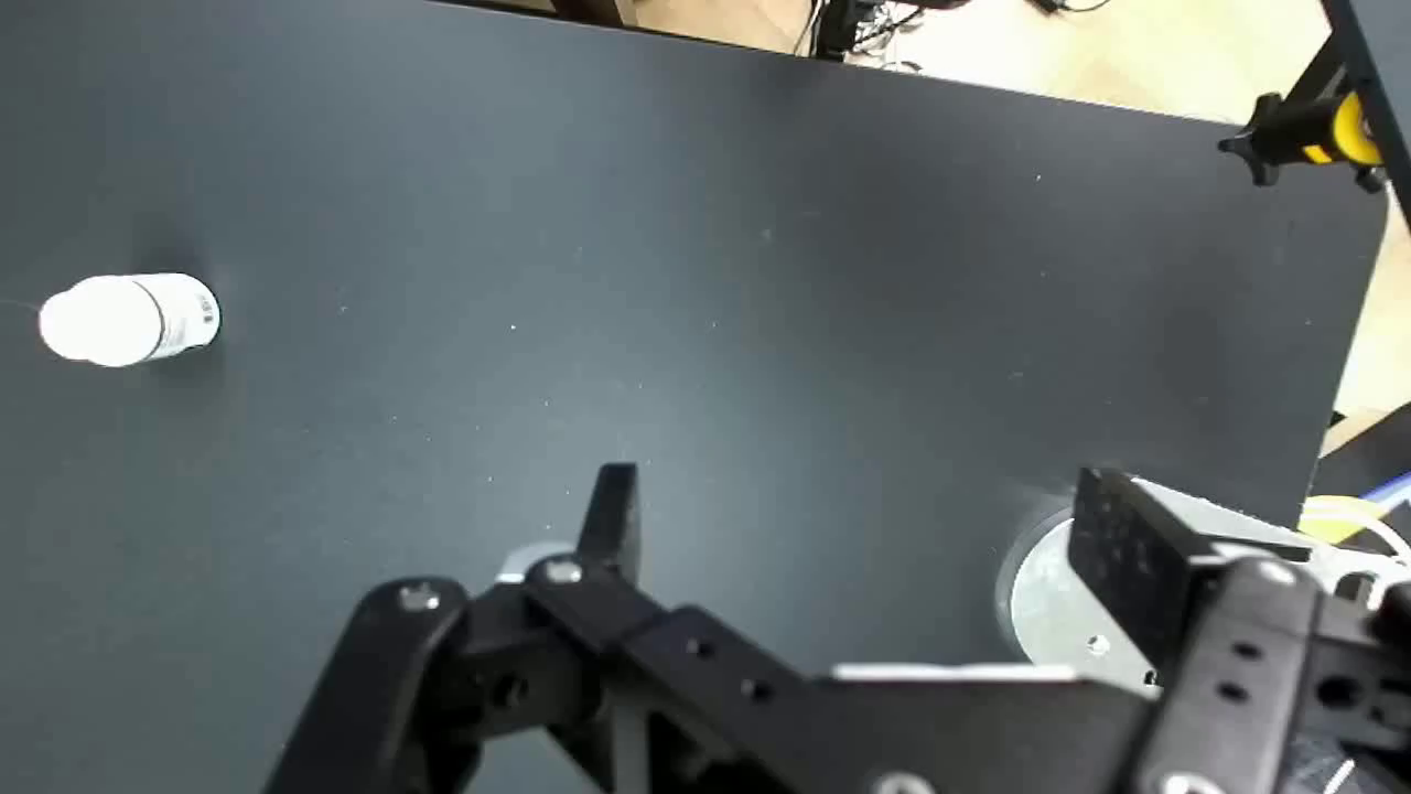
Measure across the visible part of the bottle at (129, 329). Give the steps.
True span: about 5.7 cm
Edge pixels: (127, 275), (131, 365)
Apparent span = sqrt((131 - 127)^2 + (365 - 275)^2) = 90 px
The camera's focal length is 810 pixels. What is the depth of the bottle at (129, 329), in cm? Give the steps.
Distance from the camera = focal length * true span / apparent span = 810 * 5.7 / 90 = 51.3 cm
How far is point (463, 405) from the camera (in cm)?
59.5
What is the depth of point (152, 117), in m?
0.56
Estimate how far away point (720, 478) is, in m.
0.60
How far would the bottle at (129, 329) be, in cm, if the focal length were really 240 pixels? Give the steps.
Distance from the camera = focal length * true span / apparent span = 240 * 5.7 / 90 = 15.2 cm
